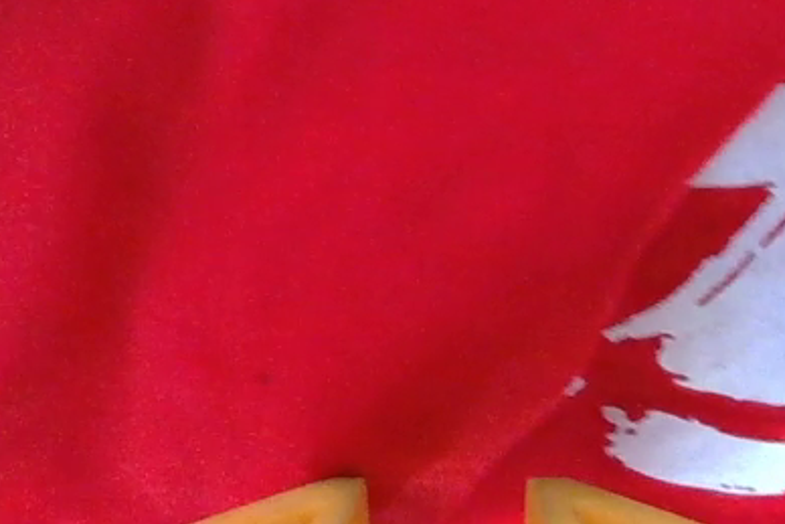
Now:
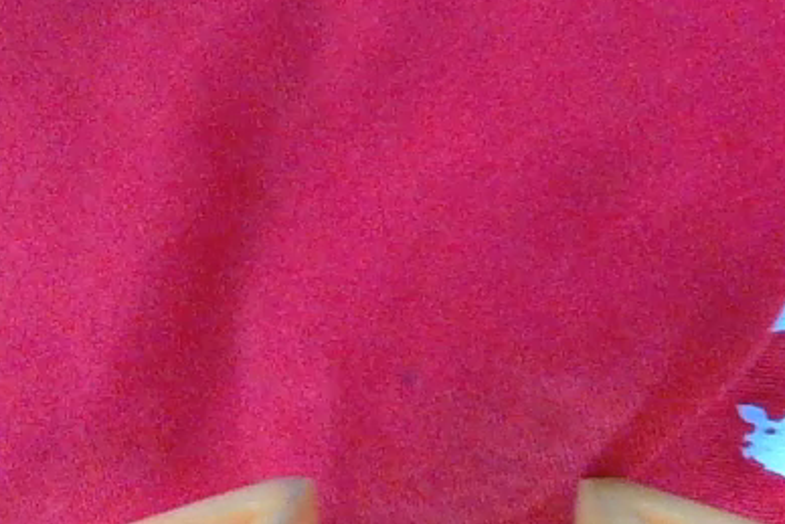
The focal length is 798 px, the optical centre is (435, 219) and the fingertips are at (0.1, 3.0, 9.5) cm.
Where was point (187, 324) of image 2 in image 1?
[79, 321]
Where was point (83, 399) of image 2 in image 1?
out of view
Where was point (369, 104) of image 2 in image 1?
[248, 116]
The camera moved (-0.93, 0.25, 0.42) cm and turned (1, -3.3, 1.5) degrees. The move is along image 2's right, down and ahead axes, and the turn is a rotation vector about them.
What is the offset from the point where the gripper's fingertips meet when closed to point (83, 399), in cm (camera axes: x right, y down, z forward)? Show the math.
Match in image 1: out of view, so can't triangulate
Depth: about 10.8 cm
Right of the camera = (x - centre x) * depth / focal length = (83 - 435) * 10.8 / 798 = -4.8 cm
Down from the camera = (y - centre y) * depth / focal length = (399 - 219) * 10.8 / 798 = 2.4 cm
From the fingertips = (right, down, depth) - fingertips = (-4.8, 2.4, 10.8) - (0.1, 3.0, 9.5) = (-4.9, -0.6, 1.3) cm
Would closing now pinch that exact spot? maybe
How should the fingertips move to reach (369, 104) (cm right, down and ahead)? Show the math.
Match in image 1: (248, 116)
Lens distortion: small
Corrected for the turn = (248, 116) rotated by (-1, 3.3, -1.5) degrees = (294, 136)
Shift in x = 294 - 369 = -75 px
Pixels from centre = 294 - 435 = -141 px
Depth = (focal length * move right - pixels from centre * move ahead) / shift = (798 * (-0.93) - (-141) * 0.42) / (-75) = (-742.14 - (-59.22)) / (-75) = -682.92 / (-75) = 9.1 cm
Right of the camera = (x - centre x) * depth / focal length = (369 - 435) * 9.1 / 798 = -0.8 cm
Down from the camera = (y - centre y) * depth / focal length = (104 - 219) * 9.1 / 798 = -1.3 cm
From the fingertips = (right, down, depth) - fingertips = (-0.8, -1.3, 9.1) - (0.1, 3.0, 9.5) = (-0.9, -4.3, -0.4) cm
Would closing now pinch that exact spot? no
